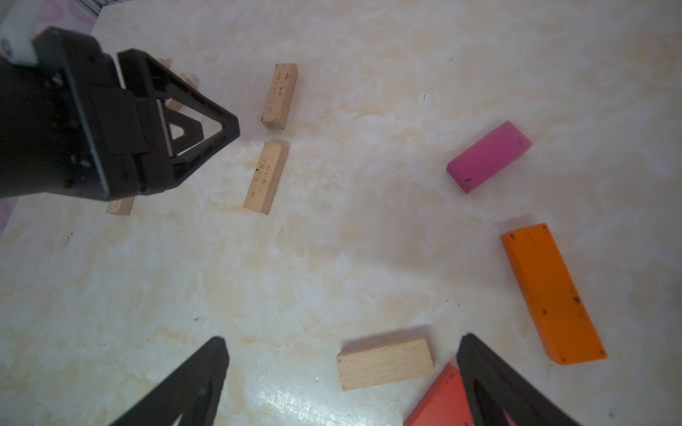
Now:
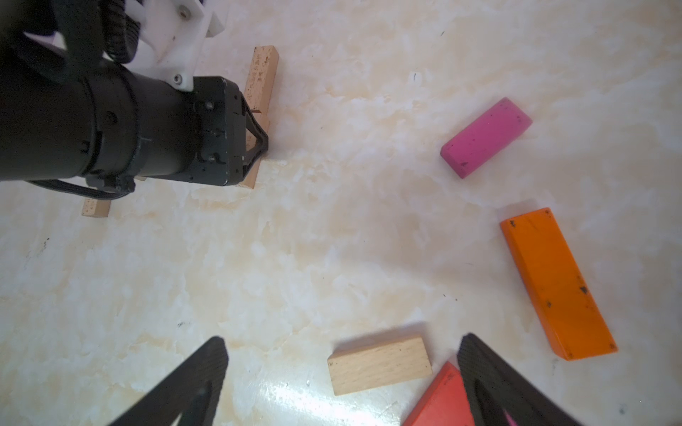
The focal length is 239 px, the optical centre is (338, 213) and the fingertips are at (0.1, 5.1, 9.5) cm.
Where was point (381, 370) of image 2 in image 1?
[387, 368]
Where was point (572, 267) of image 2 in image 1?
[567, 279]
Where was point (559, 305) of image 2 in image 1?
[553, 313]
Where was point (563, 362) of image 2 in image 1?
[556, 367]
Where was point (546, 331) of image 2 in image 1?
[541, 337]
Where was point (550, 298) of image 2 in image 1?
[545, 306]
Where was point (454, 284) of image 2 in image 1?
[457, 290]
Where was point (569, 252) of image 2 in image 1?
[564, 265]
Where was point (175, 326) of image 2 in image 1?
[191, 320]
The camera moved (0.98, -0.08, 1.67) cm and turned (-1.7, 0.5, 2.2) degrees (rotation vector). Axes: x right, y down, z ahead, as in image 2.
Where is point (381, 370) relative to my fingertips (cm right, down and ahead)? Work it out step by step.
Match in image 1: (387, 368)
Lens distortion: small, but non-square pixels can throw off triangulation
Depth by eye ≈ 17.9 cm
Right of the camera ≈ 3.3 cm
Down from the camera ≈ 11.0 cm
From the fingertips = (right, down, depth) − fingertips = (3.3, 11.0, 17.9) − (0.1, 5.1, 9.5) = (3.2, 5.9, 8.4) cm
Is that point where the fingertips would close? no
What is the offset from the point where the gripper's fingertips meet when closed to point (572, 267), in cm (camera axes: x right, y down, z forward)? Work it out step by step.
Match in image 1: (567, 279)
Lens distortion: small
Without the rotation = (567, 279) rotated by (1.7, -0.5, -2.2) degrees = (564, 262)
Parallax in x = 564 − 572 = -8 px, too small to triangulate
Depth by eye ≈ 16.0 cm
Right of the camera ≈ 15.8 cm
Down from the camera ≈ 3.4 cm
From the fingertips = (right, down, depth) − fingertips = (15.8, 3.4, 16.0) − (0.1, 5.1, 9.5) = (15.7, -1.7, 6.5) cm
Is that point where the fingertips would close? no
